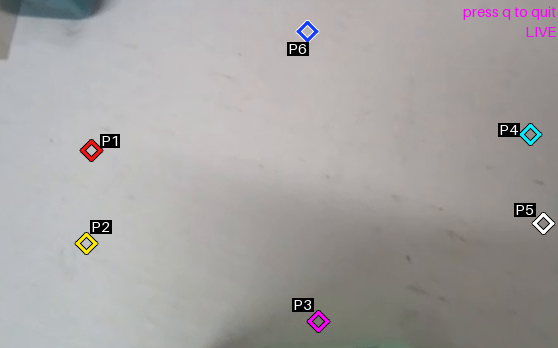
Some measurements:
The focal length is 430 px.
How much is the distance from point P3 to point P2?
approx. 59 mm

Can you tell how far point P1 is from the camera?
approx. 115 mm

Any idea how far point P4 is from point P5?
approx. 21 mm

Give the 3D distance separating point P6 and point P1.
approx. 62 mm

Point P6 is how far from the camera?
approx. 113 mm

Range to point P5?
approx. 98 mm

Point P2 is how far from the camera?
approx. 112 mm

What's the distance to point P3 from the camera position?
approx. 102 mm

